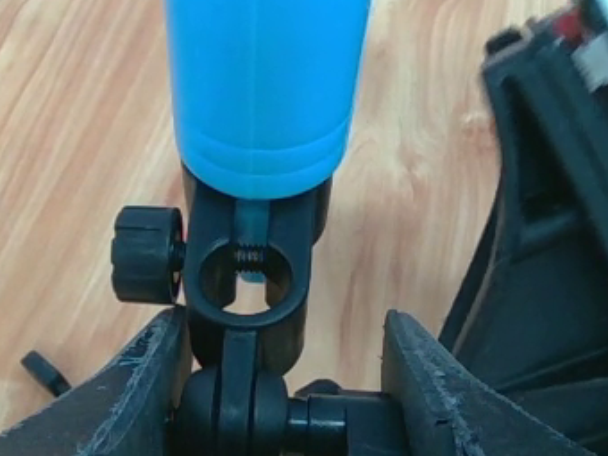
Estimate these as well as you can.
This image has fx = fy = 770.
[request] what is distance between the spot at [394, 397] and the spot at [299, 401]
I need it in metres. Leave out the unit.
[reply] 0.015
[request] Taking the spot at [163, 279] as the closer one, how much farther is the spot at [492, 372], in metres? Leave out the unit.
[reply] 0.060
[request] Tell me the distance from the viewpoint to the spot at [394, 397]. I need it in metres. Leave out the unit.
[reply] 0.122
[request] Report the point-to-point distance between the spot at [256, 111] and the spot at [278, 27]. I need it in metres. Leave out the unit.
[reply] 0.015
[request] Can you tell if the spot at [278, 27] is more than 0.08 m away from the camera? Write 1 for yes and 0 for no.
[reply] 1
[request] Depth reading at the spot at [299, 401], in metres? Leave out the unit.
[reply] 0.124
